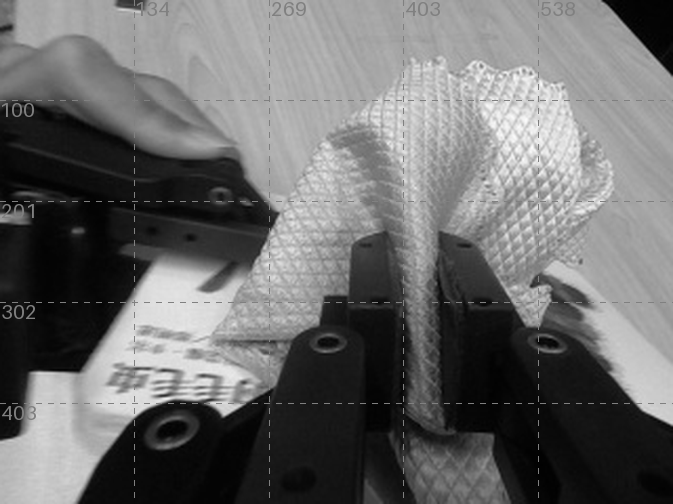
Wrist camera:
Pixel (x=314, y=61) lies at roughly 15 in from the camera.
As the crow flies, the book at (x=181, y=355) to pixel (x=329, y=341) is 2 in.
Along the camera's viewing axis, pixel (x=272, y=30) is 15 in out.
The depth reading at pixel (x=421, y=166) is 4 in.
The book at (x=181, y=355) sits 4 in from the camera.
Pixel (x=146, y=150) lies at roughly 5 in from the camera.
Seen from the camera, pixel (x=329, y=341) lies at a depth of 3 in.
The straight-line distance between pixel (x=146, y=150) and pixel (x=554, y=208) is 4 in.
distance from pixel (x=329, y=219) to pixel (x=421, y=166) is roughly 1 in
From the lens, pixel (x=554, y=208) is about 5 in away.
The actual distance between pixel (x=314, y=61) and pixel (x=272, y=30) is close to 2 in.
